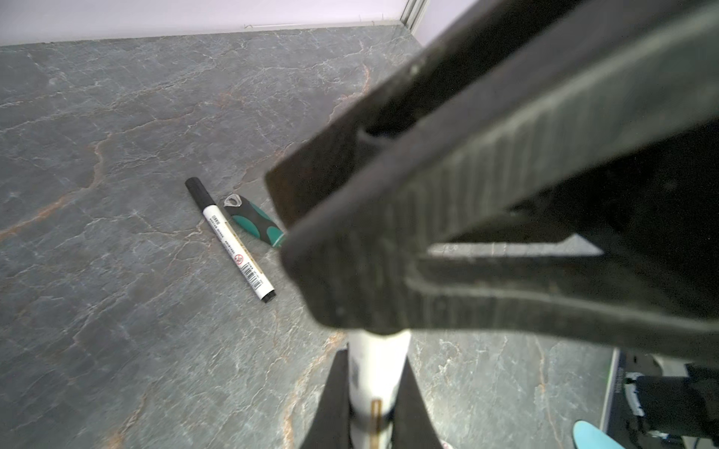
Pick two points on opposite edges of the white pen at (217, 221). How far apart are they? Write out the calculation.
True span ≈ 14.0 cm
Edges: (188, 179), (270, 299)
Apparent span = sqrt((270 - 188)^2 + (299 - 179)^2) = 145 px
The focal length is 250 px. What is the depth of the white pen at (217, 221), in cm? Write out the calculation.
Depth = focal length * true span / apparent span = 250 * 14.0 / 145 = 24.1 cm
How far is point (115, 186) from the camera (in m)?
0.23
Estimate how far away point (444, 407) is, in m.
0.25
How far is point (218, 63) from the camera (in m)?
0.34
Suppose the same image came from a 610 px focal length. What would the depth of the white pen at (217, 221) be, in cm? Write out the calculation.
Depth = focal length * true span / apparent span = 610 * 14.0 / 145 = 58.9 cm
